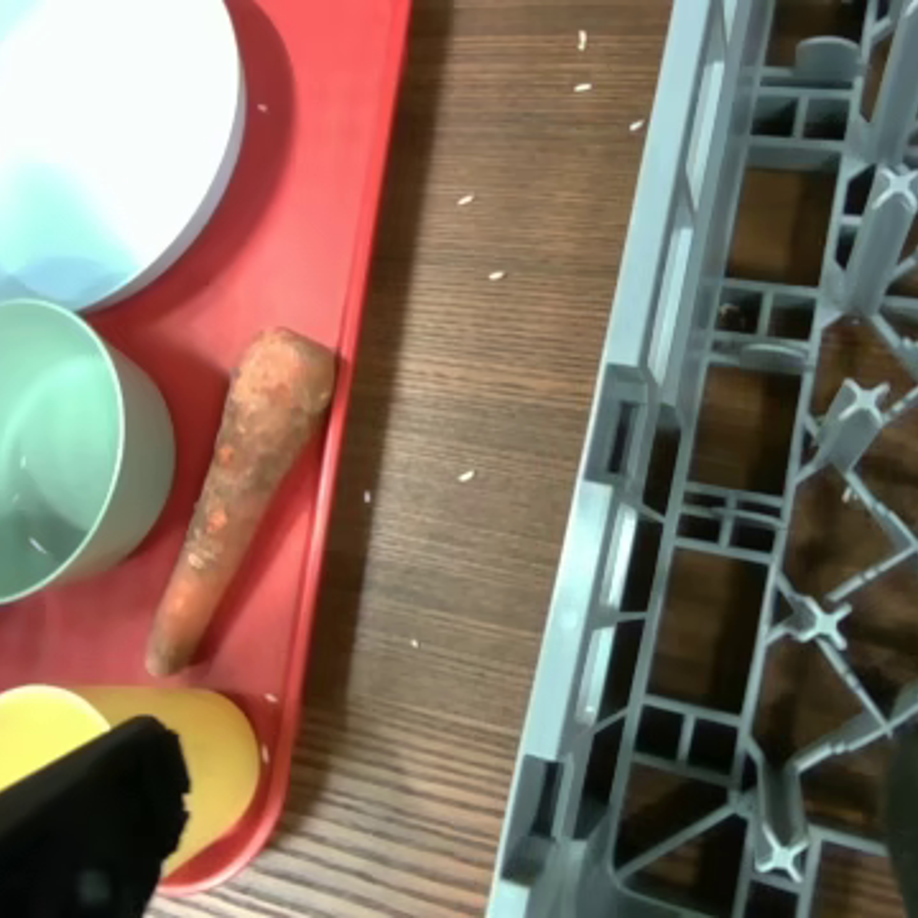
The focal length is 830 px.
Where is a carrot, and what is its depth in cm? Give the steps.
Location: (284, 378)
Edges: (145, 661), (306, 339)
Size in pixels = √((306 - 145)² + (661 - 339)²) = 360 px
Real size ≈ 14.1 cm
Distance from the camera = focal length · real size / size in pixels = 830 · 14.1 / 360 = 32.5 cm
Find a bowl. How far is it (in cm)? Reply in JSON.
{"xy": [80, 110], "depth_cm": 38.8}
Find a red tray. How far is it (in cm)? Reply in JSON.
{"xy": [271, 269], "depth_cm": 35.1}
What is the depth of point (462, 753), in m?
0.298
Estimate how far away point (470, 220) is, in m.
0.331
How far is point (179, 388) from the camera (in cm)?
35.4
